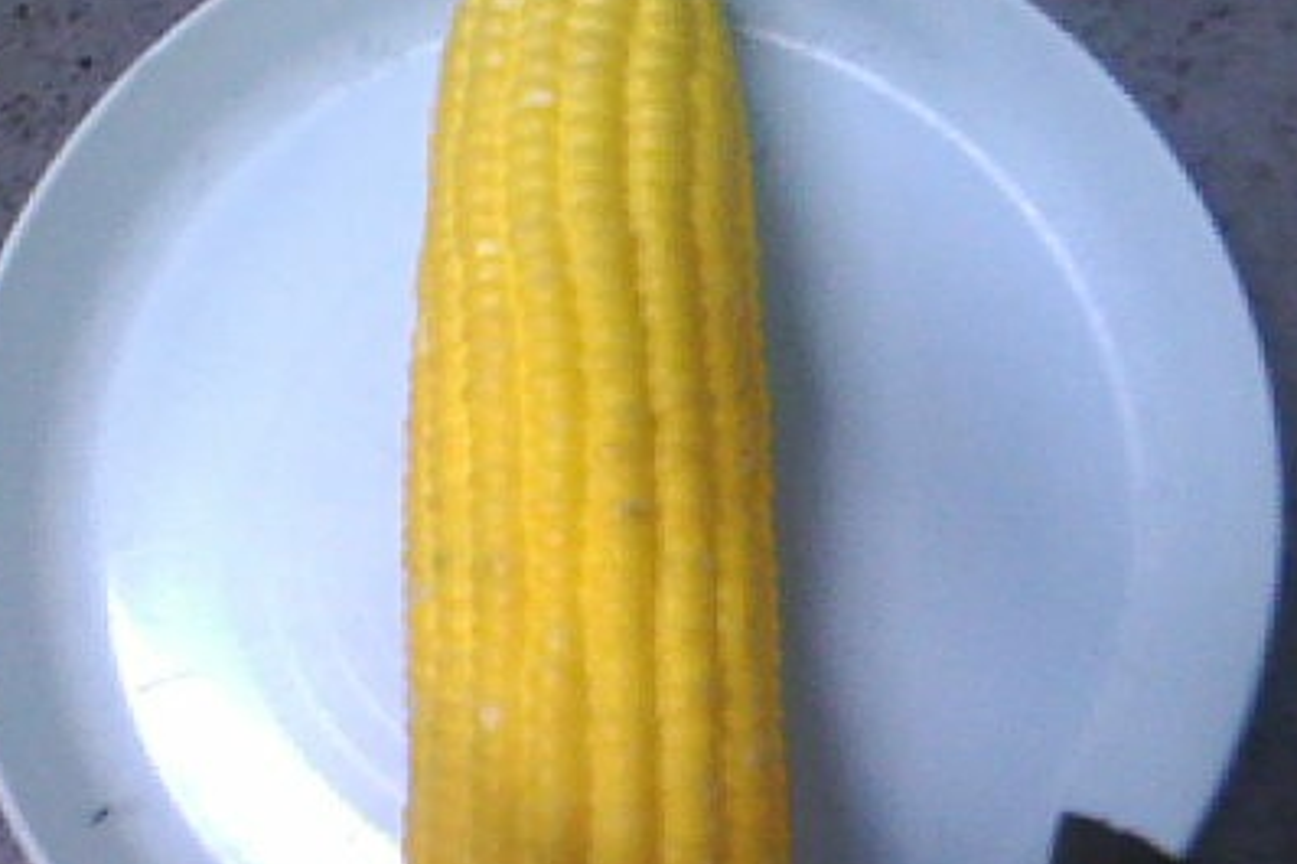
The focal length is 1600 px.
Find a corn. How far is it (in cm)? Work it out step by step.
Pixel: (601, 849)
Endpoints: (408, 482), (769, 471)
Size in the image = √((769 − 408)² + (482 − 471)²) = 361 px
Real size ≈ 4.6 cm
Depth = focal length × real size ÷ size in the image = 1600 × 4.6 ÷ 361 = 20.4 cm
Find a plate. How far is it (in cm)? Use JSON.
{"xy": [1028, 464], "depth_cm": 23.2}
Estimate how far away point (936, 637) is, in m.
0.23
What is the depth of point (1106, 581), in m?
0.23
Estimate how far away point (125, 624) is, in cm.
24.5
